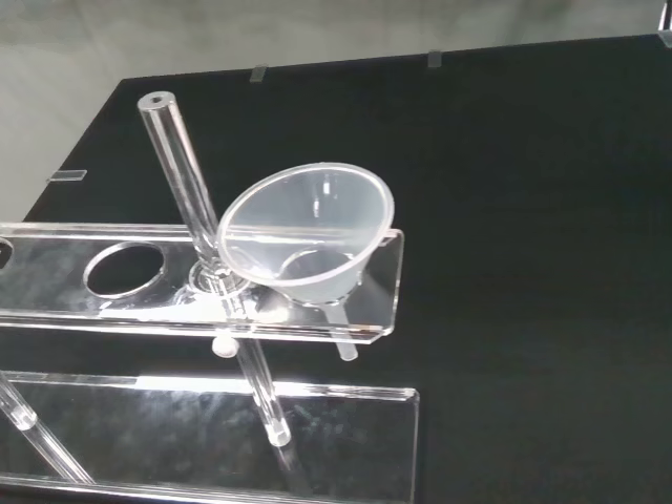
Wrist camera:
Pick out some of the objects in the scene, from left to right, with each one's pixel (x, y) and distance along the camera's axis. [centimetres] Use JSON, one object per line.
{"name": "clear plastic funnel", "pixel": [308, 233], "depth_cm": 34.9}
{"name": "clear acrylic rack", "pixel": [312, 253], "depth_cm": 34.4}

